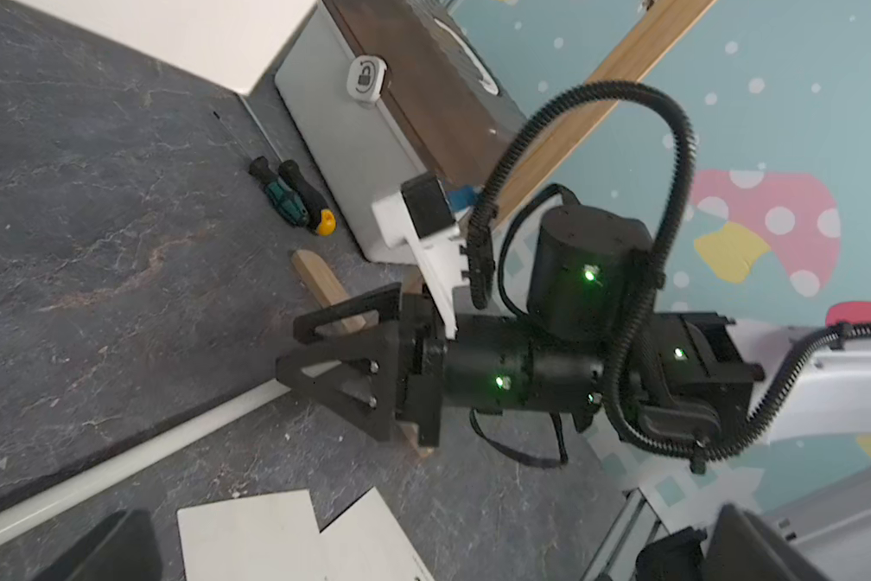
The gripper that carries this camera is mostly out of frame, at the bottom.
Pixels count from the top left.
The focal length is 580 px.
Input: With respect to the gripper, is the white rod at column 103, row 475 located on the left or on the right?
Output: left
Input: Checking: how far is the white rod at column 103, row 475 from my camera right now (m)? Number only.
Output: 0.33
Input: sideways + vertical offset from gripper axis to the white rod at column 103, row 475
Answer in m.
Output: left 0.18, down 0.19
